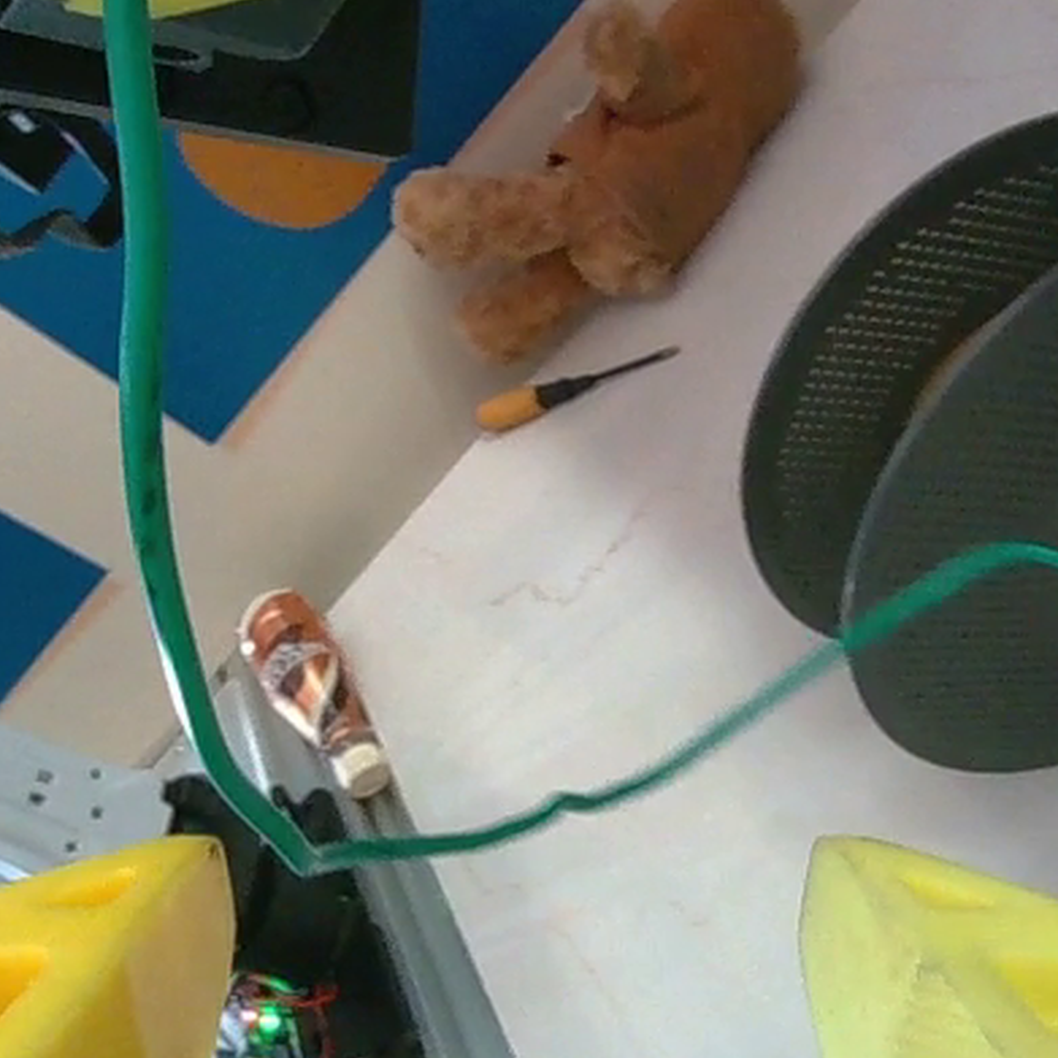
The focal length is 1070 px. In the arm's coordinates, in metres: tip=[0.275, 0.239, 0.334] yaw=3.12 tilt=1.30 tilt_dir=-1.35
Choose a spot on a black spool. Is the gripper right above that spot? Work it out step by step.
Black spool: pixel (1051, 537)
Where the gripper would land: right of the picture
Gap right in the picture ≈ 0.029 m (as if seen from straight overhead; perspective puts the point's pixel left of the landing spot)
Gap up in the picture ≈ 0.156 m
Picture right, in the arm's axes = (cos(yaw), sin(yaw)) = (cos(3.12), sin(3.12)) = (-1.000, 0.022)
Picture up, in the arm's axes = (-sin(yaw), cos(yaw)) = (-0.022, -1.000)
Move = gap right · picture right + gap up · picture up = 0.029 · (-1.000, 0.022) + 0.156 · (-0.022, -1.000) = (-0.032, -0.155) m
New position = tip + move = (0.275, 0.239) + (-0.032, -0.155) = (0.243, 0.084) m
Distance to move = √((-0.032)² + (-0.155)²) = 0.158 m
Lined up (within 0.02 m)? 0.158 ≥ 0.02, so no
